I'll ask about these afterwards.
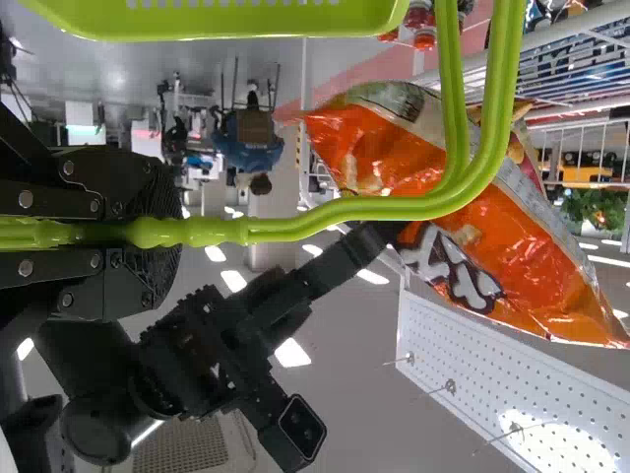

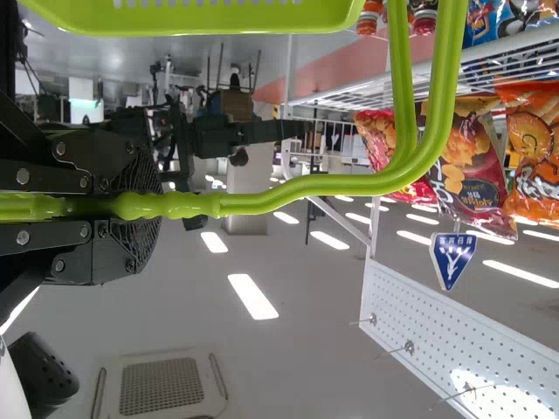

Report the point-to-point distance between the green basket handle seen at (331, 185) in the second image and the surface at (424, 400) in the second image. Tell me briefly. About 274.4 centimeters apart.
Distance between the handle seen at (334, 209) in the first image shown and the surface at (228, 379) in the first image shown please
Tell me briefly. Roughly 15.4 centimeters.
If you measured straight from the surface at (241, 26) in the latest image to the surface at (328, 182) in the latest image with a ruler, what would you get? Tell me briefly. approx 18.2 centimeters
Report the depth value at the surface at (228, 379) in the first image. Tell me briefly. 23.9 centimeters, roughly.
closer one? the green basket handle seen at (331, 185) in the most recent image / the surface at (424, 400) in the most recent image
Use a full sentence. The closer one is the green basket handle seen at (331, 185) in the most recent image.
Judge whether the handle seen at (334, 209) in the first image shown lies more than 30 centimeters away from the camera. no
